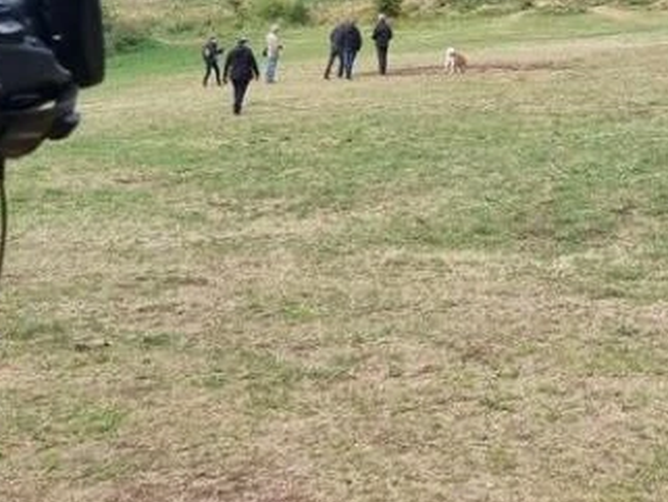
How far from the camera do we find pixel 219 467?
5795mm

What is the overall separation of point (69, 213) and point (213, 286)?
11.8ft

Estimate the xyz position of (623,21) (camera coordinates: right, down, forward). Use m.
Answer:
(10.56, -8.33, 44.00)

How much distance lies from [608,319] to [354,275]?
7.08ft

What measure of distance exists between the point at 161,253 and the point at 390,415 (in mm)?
4500

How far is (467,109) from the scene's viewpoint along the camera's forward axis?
66.5 feet

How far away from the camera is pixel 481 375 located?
7044mm

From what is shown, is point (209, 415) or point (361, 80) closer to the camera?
point (209, 415)

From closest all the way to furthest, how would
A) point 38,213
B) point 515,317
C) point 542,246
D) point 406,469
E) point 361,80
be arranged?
1. point 406,469
2. point 515,317
3. point 542,246
4. point 38,213
5. point 361,80

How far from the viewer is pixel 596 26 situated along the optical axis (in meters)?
42.6

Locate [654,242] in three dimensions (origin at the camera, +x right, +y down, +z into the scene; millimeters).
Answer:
(2657, -72, 10165)

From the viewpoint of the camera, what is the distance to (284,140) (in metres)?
17.5

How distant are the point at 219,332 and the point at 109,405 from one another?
4.79 feet

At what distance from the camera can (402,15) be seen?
48.9 meters

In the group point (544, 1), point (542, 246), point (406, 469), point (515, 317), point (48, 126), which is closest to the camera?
point (48, 126)

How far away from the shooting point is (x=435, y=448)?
5970mm

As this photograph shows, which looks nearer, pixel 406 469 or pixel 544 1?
pixel 406 469

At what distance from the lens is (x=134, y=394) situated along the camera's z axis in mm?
6834

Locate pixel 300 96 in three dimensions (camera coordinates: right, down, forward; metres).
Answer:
(-0.68, -3.16, 25.02)

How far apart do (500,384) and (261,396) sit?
1.32 metres

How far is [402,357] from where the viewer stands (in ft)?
24.2

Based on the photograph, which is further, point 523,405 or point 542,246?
point 542,246

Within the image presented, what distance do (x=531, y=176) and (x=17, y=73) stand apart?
39.4 ft
